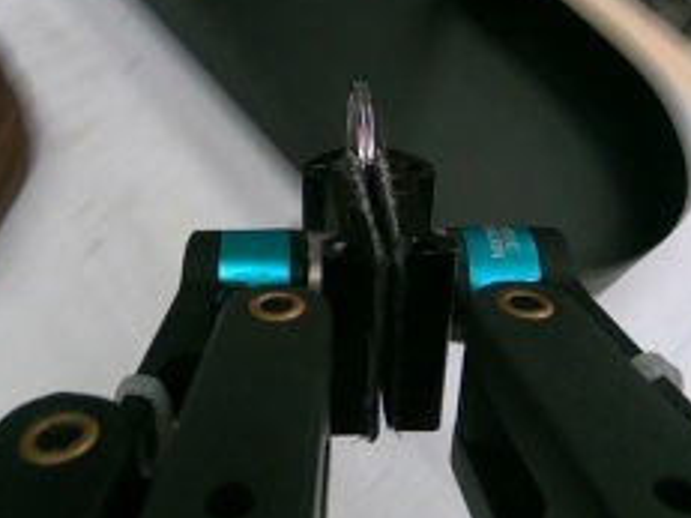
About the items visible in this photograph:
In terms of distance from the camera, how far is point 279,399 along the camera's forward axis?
2.47 inches

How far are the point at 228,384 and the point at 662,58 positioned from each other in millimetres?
353

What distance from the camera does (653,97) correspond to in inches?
10.47

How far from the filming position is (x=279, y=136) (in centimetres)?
22.8

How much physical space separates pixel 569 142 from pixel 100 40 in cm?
19.6

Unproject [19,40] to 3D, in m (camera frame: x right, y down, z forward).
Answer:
(-0.121, -0.081, 0.231)

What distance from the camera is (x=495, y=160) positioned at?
0.263 m

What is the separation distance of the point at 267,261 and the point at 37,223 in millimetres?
131

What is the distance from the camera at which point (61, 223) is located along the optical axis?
19.8 centimetres

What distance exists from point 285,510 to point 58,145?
0.195 m

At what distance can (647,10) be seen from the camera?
5.228ft

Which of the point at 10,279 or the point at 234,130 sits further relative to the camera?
the point at 234,130

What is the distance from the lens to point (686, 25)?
1.600m

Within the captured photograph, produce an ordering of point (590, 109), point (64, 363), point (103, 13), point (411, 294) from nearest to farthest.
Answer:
1. point (411, 294)
2. point (64, 363)
3. point (103, 13)
4. point (590, 109)

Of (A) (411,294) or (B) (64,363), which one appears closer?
(A) (411,294)

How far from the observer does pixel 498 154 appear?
0.265 metres

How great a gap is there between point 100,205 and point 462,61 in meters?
0.171

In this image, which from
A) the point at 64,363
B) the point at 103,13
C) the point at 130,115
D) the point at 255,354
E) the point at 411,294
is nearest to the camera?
the point at 255,354

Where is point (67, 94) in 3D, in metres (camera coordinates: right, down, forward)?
(-0.099, -0.059, 0.224)

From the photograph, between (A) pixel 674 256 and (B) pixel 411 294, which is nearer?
(B) pixel 411 294

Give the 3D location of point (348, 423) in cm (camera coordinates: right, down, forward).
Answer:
(0.0, 2.5, 9.9)

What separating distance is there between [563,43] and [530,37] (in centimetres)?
1.6

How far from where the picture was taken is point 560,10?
287 mm
